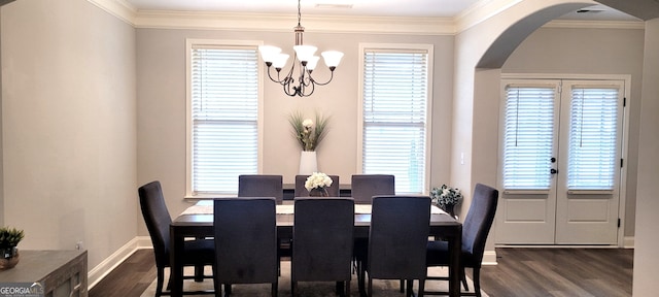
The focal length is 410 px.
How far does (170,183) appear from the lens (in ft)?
15.7

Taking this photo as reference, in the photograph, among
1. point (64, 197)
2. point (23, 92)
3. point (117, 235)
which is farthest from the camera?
point (117, 235)

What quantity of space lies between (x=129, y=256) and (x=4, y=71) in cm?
261

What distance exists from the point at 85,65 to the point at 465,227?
346cm

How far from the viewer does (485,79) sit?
4.24 metres

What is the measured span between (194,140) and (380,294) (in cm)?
273

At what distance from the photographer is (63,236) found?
312 cm

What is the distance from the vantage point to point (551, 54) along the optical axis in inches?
191

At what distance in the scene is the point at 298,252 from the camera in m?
2.87

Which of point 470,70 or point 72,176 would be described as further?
point 470,70

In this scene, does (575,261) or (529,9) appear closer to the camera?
(529,9)

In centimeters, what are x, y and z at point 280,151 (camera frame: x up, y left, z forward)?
(-3, 57, 486)

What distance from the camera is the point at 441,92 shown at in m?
4.90

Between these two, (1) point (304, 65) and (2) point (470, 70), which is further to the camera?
(2) point (470, 70)

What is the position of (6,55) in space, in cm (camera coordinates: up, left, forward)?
(55, 192, 246)

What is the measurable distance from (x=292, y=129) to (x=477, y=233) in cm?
245

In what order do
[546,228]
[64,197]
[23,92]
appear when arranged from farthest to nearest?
[546,228] > [64,197] > [23,92]

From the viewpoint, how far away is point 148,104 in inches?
185

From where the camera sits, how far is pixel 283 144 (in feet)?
15.9

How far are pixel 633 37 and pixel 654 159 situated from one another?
11.2 ft

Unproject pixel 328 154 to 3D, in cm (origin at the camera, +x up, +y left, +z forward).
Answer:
(-7, 1, 490)

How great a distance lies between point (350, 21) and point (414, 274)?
9.78ft

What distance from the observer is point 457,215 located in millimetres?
4703
